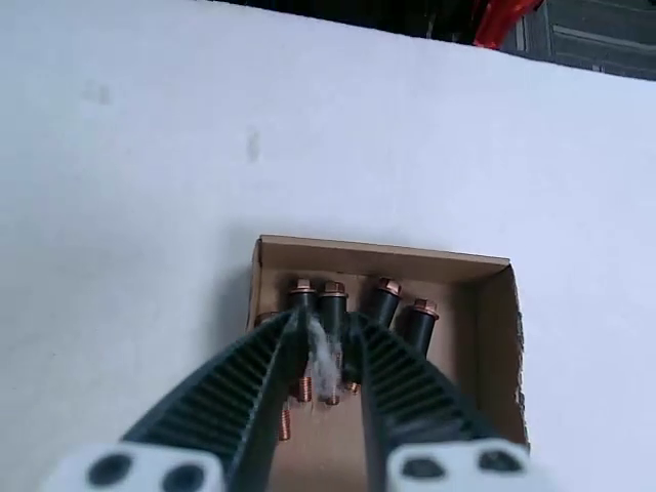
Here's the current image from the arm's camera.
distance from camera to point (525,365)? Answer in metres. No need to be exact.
Approximately 0.31 m.
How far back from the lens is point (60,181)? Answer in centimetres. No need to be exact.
30 cm or so.
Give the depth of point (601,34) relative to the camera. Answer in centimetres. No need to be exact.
Approximately 125 cm.
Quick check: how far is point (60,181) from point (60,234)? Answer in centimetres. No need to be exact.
4 cm
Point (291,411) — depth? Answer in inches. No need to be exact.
I'd say 11 in.
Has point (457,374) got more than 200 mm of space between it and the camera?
yes
